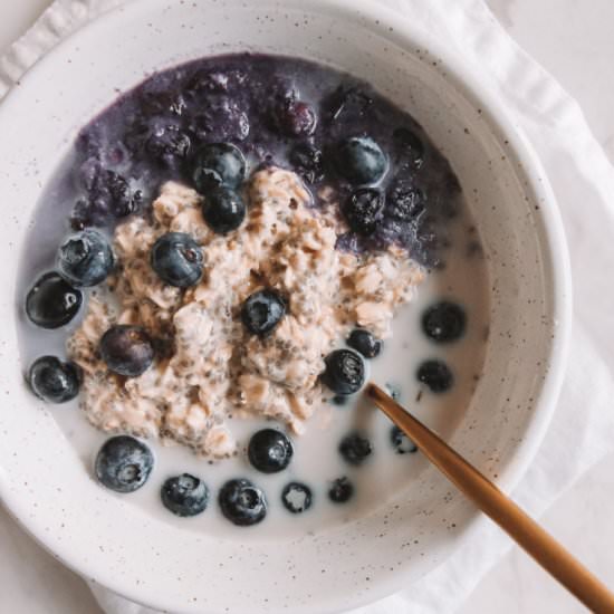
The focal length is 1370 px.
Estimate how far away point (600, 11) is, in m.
0.41
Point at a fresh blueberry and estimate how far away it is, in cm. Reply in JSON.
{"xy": [124, 463], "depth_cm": 37.1}
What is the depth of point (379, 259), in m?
0.37
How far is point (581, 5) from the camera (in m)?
0.41
